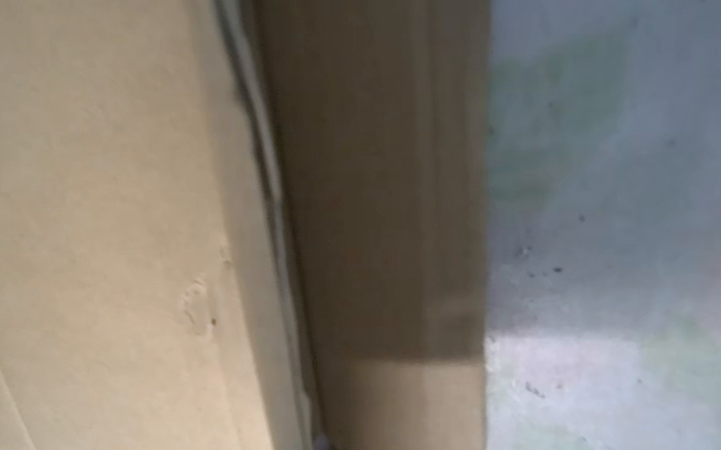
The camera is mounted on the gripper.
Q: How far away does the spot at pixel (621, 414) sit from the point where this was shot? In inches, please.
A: Estimated at 4.3 inches.
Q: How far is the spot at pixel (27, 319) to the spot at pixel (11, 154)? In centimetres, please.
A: Close to 5.9 centimetres.
